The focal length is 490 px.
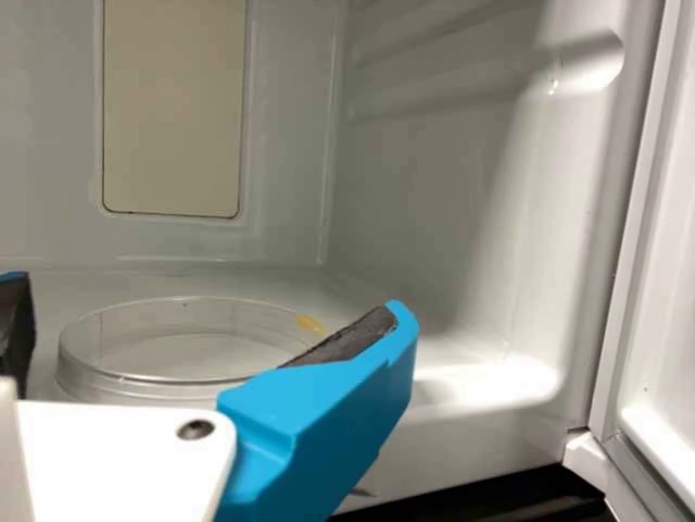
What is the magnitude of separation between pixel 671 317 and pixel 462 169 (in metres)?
0.126

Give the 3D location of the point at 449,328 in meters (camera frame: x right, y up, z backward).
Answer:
(0.056, -0.038, -0.270)

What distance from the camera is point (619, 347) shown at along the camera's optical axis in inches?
7.67

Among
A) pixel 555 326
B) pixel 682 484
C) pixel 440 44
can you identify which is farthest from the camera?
pixel 440 44

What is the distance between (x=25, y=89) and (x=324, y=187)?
9.15 inches

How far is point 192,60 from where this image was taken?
14.84 inches

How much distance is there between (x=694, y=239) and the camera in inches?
6.76

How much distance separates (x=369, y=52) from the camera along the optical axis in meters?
0.368

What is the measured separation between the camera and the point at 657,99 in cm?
17.6

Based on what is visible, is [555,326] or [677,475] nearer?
[677,475]

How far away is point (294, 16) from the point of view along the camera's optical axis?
0.397 m

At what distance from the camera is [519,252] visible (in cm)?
22.6

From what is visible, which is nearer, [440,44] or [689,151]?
[689,151]

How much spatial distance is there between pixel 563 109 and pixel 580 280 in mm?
70

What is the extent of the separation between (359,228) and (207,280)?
0.404ft

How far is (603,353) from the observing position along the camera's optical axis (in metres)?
0.201

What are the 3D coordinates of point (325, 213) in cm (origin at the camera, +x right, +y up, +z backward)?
(-2.0, 4.2, -44.3)
